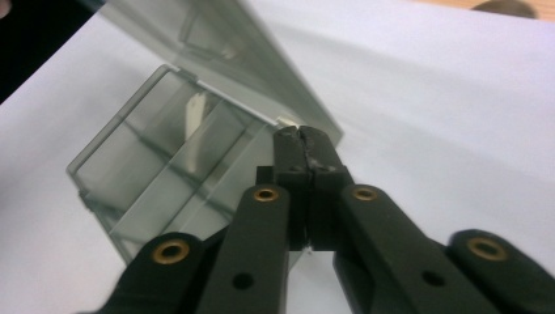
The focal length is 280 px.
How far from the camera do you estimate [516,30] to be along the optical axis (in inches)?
7.89

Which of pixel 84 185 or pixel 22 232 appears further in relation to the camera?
pixel 22 232

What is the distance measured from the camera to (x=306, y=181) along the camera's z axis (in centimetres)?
8.7

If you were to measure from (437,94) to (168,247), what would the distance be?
205mm

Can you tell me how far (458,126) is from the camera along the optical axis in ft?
0.605

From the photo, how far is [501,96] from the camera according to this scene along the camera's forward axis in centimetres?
18.3

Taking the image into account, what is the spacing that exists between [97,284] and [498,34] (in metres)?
0.365

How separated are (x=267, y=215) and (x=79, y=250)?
0.268 metres

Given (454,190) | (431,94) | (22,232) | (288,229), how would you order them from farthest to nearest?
1. (22,232)
2. (431,94)
3. (454,190)
4. (288,229)

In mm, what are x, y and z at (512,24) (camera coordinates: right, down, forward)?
(170, -96, 203)

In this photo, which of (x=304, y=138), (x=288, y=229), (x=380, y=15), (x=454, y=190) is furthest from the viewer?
(x=380, y=15)

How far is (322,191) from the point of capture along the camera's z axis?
86mm

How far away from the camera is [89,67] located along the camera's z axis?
419 mm

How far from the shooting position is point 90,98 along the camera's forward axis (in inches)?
14.71

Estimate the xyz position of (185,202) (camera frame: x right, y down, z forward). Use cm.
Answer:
(-7.5, 3.7, 23.5)

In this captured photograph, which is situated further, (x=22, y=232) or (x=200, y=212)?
(x=22, y=232)

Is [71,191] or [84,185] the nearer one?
[84,185]

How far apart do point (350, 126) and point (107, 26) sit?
457mm

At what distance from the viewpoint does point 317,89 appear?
0.241 metres

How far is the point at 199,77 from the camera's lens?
0.253 metres

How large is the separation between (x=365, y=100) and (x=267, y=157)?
8.8 centimetres

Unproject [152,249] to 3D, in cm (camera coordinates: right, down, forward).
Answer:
(-2.7, 2.0, 6.1)

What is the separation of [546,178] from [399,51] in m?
0.131
